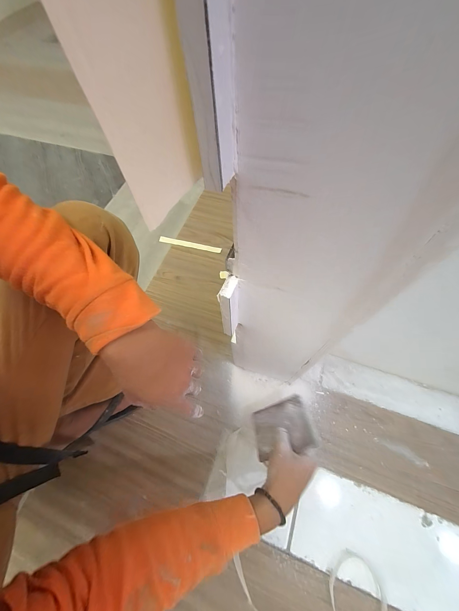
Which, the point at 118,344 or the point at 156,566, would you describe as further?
the point at 156,566

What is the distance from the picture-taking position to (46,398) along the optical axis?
1.093 ft

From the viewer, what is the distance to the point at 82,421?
0.472 metres

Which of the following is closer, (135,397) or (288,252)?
(288,252)

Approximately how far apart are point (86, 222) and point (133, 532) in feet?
1.222

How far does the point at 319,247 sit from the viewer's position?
0.481 feet

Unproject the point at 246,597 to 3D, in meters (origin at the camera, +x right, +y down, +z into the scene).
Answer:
(0.028, 0.497, 0.404)

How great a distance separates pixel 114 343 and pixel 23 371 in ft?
0.673

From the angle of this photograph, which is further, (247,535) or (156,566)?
(247,535)

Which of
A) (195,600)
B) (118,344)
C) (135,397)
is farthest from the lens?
(195,600)

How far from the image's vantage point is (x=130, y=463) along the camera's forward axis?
50.0cm

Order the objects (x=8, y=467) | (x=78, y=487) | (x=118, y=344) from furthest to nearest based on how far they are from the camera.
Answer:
(x=78, y=487) > (x=8, y=467) > (x=118, y=344)

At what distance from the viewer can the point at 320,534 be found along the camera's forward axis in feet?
1.440

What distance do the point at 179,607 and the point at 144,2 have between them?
702 mm

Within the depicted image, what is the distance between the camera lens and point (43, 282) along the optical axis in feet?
0.746

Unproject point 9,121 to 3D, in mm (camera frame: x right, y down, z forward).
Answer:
(-1052, -880, 1135)

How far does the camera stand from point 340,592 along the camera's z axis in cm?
40.4

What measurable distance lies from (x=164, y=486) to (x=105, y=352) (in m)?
0.411

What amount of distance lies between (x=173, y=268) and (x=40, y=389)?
0.458 m

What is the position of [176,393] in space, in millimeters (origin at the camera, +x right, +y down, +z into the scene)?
(-60, 100, 271)

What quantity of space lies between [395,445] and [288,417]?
250 millimetres

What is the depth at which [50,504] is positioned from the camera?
1.571 ft

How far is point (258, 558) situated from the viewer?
426 millimetres
